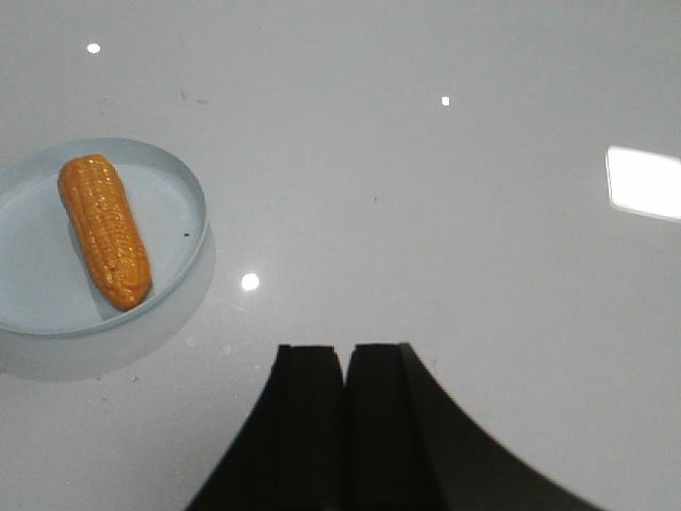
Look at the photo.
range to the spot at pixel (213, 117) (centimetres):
50
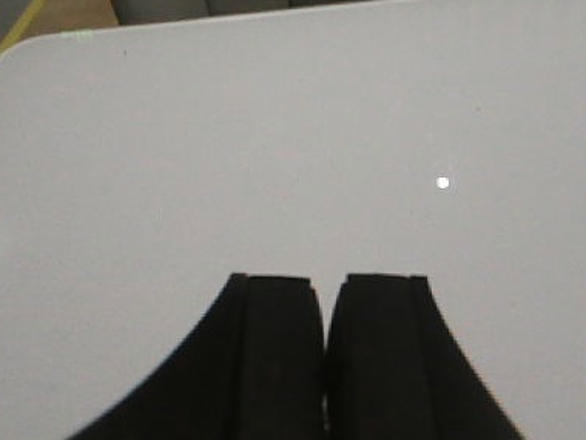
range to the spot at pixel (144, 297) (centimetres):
50
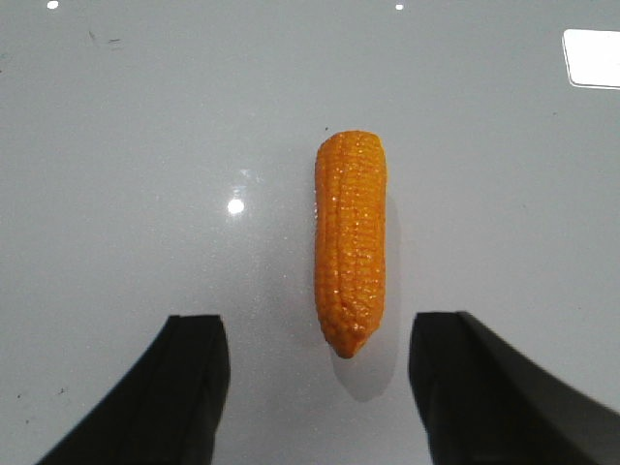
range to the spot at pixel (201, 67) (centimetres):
38
